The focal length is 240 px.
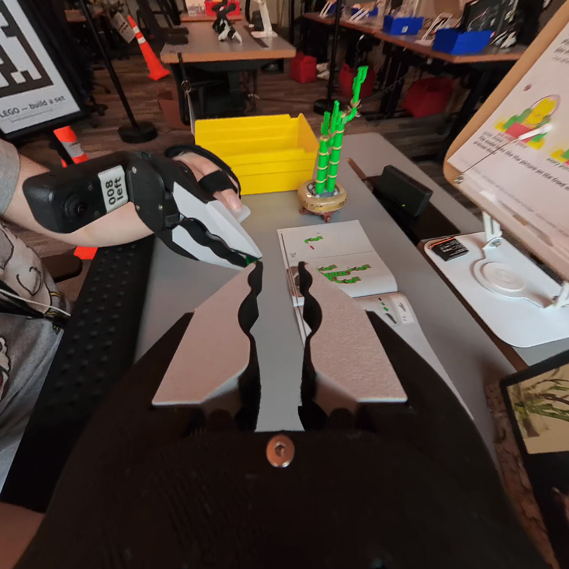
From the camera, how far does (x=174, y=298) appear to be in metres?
0.394

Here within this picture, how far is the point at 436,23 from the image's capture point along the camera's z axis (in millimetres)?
1828

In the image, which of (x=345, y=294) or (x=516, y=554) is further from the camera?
(x=345, y=294)

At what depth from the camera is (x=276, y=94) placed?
11.291 feet

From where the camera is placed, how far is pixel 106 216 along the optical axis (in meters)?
0.406

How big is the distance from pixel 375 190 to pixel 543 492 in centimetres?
56.8

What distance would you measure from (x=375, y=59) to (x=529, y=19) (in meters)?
1.900

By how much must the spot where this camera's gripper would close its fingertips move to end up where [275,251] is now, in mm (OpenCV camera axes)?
(-15, -51, 308)

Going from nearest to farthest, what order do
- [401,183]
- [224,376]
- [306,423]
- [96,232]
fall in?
[224,376] → [306,423] → [96,232] → [401,183]

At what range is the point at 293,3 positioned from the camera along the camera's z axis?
4506 mm

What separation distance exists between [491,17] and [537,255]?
232.3 cm

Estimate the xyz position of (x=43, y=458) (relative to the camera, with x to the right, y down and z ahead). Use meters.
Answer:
(-0.246, 0.177, 0.244)

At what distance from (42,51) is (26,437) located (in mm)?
900

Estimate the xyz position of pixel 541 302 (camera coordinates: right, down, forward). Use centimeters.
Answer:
(40.0, 2.7, 37.2)

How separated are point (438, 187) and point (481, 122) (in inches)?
10.79

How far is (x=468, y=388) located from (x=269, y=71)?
2.073m

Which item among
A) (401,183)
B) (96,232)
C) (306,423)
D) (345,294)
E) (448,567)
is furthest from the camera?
(401,183)

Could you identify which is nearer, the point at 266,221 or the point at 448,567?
the point at 448,567

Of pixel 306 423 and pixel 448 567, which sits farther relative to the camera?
pixel 306 423

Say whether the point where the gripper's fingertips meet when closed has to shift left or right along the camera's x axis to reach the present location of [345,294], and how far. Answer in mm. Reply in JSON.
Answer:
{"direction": "right", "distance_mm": 28}

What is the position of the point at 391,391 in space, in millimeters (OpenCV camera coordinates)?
(29, 29, 66)

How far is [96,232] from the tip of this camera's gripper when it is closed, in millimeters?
422

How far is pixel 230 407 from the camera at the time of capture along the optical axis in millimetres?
70

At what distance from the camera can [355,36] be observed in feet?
9.272

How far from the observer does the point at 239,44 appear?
149.1 centimetres

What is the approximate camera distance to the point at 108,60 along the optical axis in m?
2.105

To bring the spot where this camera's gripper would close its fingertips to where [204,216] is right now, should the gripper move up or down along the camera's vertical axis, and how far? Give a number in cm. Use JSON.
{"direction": "up", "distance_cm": 4.8}
